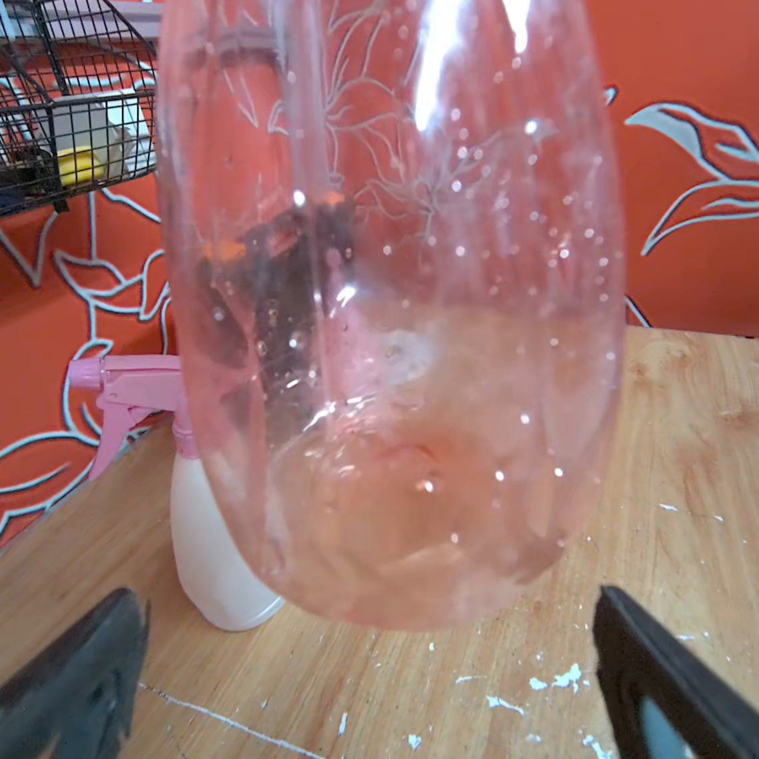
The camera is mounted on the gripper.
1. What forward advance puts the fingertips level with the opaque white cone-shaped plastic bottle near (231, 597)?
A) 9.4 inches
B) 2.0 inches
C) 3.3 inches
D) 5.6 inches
D) 5.6 inches
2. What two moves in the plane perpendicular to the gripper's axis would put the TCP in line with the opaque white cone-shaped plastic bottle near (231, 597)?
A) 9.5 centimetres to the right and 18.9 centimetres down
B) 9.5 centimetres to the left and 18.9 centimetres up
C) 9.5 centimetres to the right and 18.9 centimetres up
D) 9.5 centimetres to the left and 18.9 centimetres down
D) 9.5 centimetres to the left and 18.9 centimetres down
